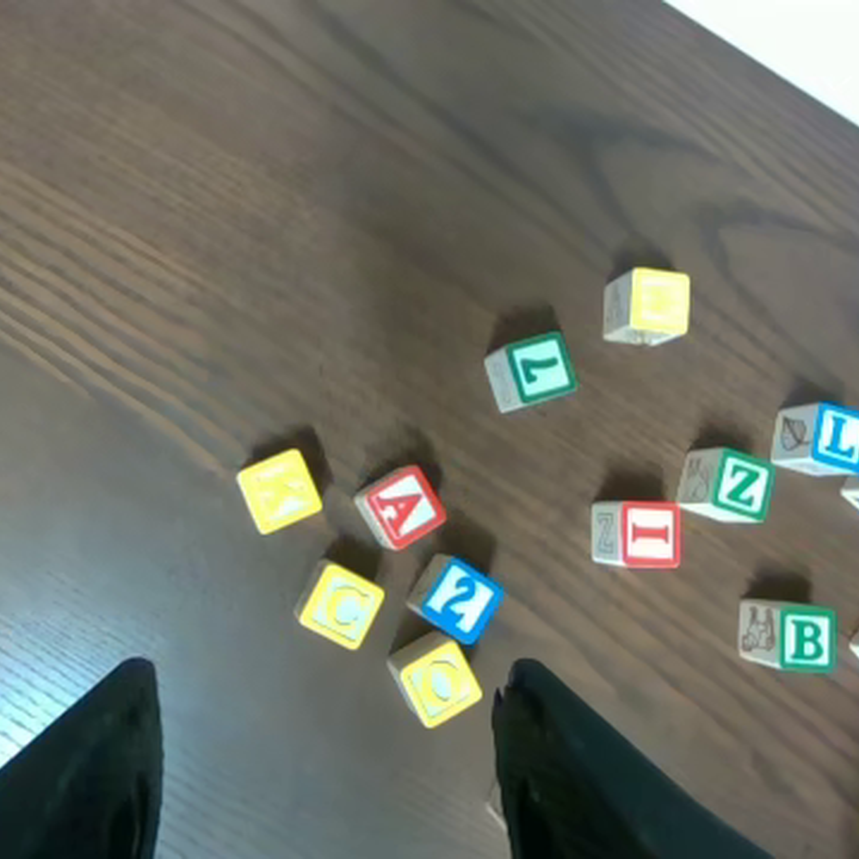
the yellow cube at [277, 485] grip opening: 3 cm
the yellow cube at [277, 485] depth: 35 cm
